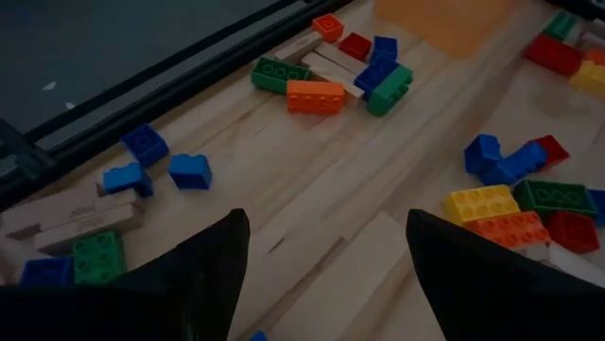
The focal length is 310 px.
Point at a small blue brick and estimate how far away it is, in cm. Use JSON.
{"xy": [190, 171], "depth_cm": 28.1}
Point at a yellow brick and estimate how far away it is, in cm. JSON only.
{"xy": [488, 202], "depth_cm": 30.1}
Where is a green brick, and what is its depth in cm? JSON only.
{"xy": [274, 72], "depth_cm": 37.5}
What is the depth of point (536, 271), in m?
0.064
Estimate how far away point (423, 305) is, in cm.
26.8
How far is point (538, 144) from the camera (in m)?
0.328
